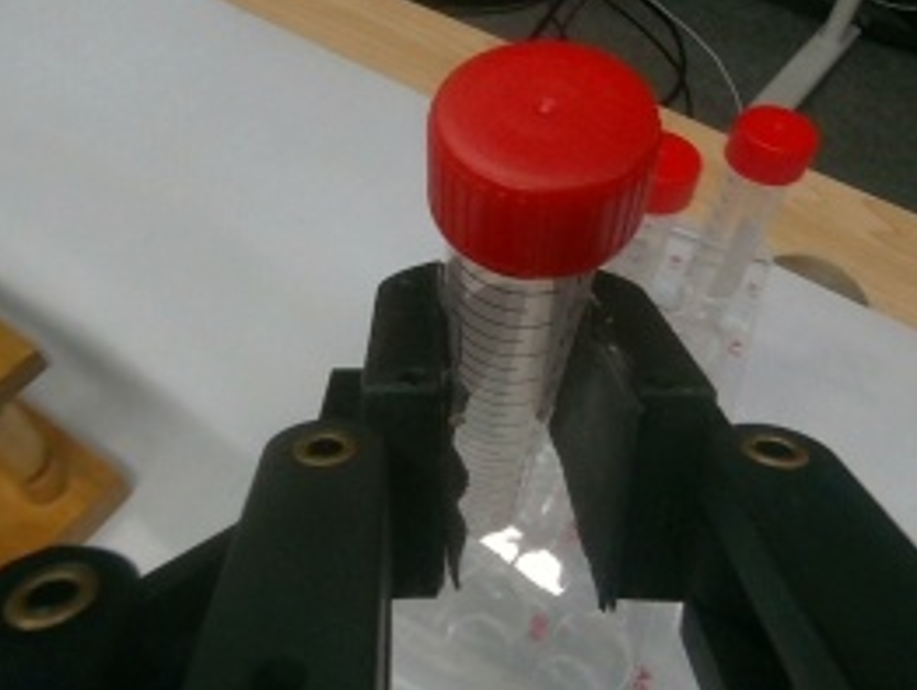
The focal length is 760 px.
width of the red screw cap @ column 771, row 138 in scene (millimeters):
19
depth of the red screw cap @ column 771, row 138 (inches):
7.4
